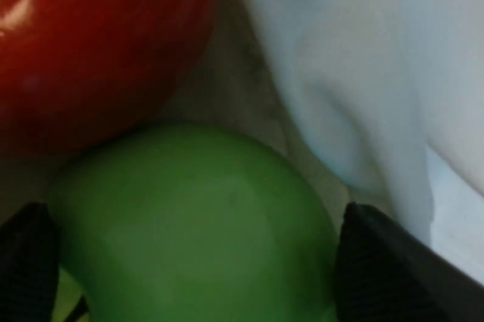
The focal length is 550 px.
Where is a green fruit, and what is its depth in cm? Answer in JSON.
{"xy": [199, 235], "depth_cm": 10.8}
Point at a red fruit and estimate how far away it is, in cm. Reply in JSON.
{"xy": [80, 21], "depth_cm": 10.0}
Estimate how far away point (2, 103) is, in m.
0.10
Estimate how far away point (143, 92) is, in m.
0.11
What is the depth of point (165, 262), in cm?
10.6
